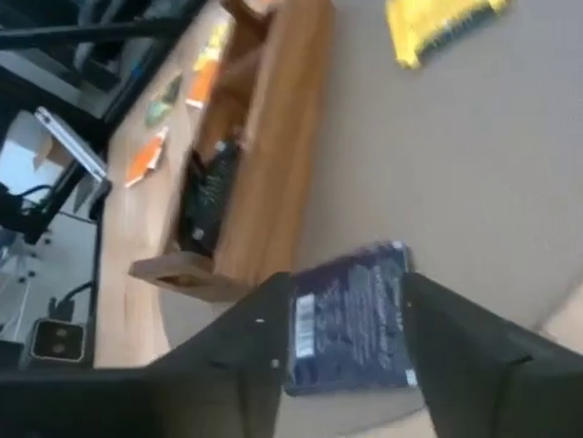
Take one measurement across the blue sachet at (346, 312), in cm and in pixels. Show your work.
Real span ≈ 6.1 cm
Endpoints: (344, 257), (351, 389)
Apparent span = √((351 − 344)² + (389 − 257)²) = 132 px
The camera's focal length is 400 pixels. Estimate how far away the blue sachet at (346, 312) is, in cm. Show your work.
Depth = focal length × real span / apparent span = 400 × 6.1 / 132 = 18.5 cm
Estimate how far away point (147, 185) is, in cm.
46.0
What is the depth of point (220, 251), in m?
0.200
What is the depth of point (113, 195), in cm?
53.9
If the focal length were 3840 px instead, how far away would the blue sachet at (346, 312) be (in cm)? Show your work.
Depth = focal length × real span / apparent span = 3840 × 6.1 / 132 = 177.5 cm
